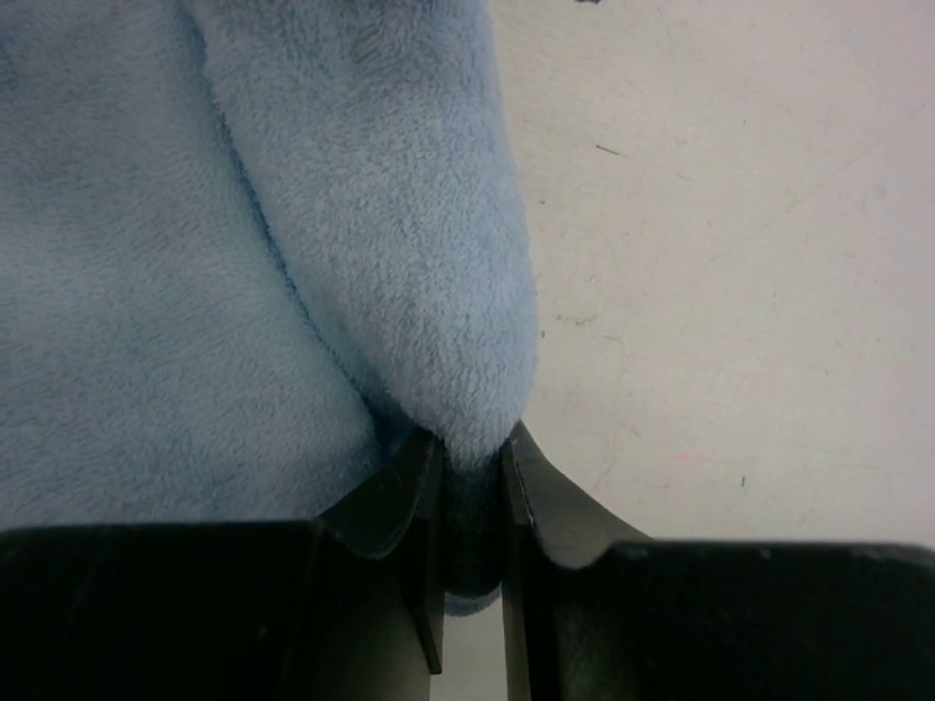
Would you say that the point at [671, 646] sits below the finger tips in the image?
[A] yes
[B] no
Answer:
[A]
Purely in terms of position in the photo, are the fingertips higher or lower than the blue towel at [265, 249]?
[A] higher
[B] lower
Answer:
[B]
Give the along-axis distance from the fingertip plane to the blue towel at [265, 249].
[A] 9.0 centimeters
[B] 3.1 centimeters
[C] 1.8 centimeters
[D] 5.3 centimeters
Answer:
[B]
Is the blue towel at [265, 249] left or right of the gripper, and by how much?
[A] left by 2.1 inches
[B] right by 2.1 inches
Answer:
[A]
